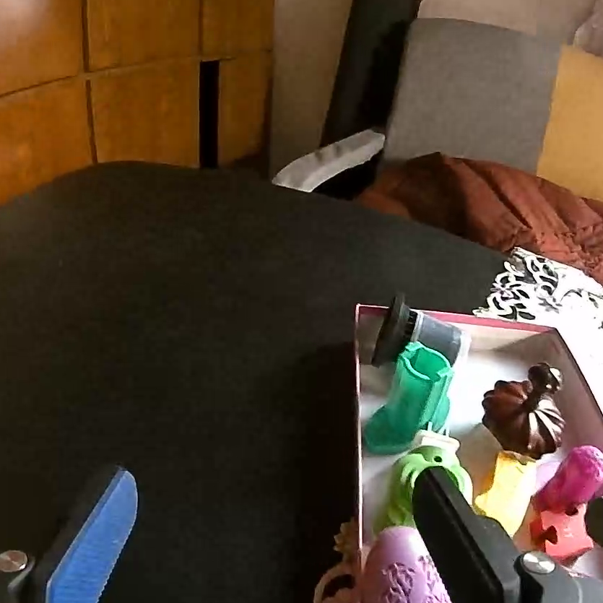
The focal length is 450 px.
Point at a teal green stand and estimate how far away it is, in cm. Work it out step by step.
Location: (417, 404)
Edge pixels: (391, 453), (438, 352)
Span in pixels = sqrt((438 - 391)^2 + (453 - 352)^2) = 111 px
True span: about 6.9 cm
Depth = focal length * true span / span in pixels = 450 * 6.9 / 111 = 28.0 cm
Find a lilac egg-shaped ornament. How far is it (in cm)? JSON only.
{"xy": [405, 596], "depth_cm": 16.3}
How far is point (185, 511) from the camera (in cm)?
24.0
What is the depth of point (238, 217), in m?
0.536
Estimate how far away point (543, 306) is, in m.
0.412
